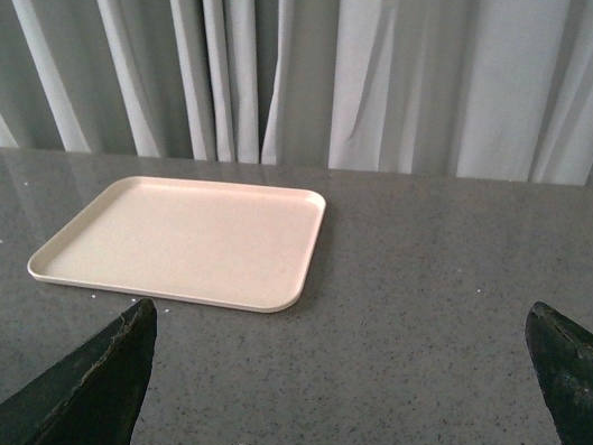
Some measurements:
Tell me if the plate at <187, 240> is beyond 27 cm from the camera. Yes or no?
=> Yes
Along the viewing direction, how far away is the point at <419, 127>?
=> 61.4 cm or so.
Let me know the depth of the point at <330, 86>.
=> 63.2 cm, roughly.
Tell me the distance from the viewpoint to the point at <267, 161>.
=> Depth: 70.6 cm.
